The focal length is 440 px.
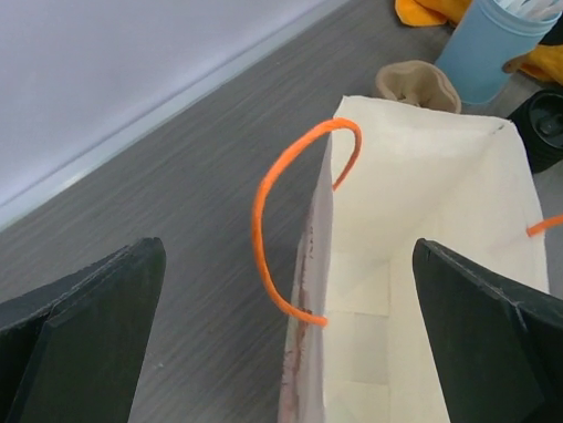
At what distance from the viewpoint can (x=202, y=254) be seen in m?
0.494

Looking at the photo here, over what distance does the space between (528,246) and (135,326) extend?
0.719ft

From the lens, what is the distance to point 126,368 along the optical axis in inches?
4.71

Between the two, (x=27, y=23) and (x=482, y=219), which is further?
(x=27, y=23)

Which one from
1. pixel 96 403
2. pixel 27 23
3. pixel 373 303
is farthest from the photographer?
pixel 373 303

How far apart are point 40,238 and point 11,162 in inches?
3.49

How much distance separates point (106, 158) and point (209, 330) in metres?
0.246

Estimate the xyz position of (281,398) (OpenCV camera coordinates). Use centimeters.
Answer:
(0.0, 18.1, 42.8)

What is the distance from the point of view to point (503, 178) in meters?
0.273

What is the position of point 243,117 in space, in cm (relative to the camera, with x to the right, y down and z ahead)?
(-5.0, -12.6, 58.3)

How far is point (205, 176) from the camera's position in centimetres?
53.7

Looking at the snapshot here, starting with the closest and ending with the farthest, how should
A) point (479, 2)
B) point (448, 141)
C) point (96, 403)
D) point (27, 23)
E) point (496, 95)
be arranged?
point (96, 403), point (448, 141), point (27, 23), point (479, 2), point (496, 95)

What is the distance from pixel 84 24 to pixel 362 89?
1.231 feet

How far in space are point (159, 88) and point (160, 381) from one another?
1.183ft

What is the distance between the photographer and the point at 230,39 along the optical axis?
2.009 feet

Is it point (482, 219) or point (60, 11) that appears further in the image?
point (60, 11)

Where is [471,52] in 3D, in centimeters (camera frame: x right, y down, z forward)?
(26.3, -22.0, 58.0)

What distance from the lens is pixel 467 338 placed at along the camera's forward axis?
0.345ft

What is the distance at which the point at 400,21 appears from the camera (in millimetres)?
708

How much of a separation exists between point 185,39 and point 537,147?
1.530 ft

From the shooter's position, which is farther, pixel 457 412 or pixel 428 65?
pixel 428 65

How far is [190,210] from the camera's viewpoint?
0.515 m

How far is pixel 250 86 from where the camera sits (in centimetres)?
60.8
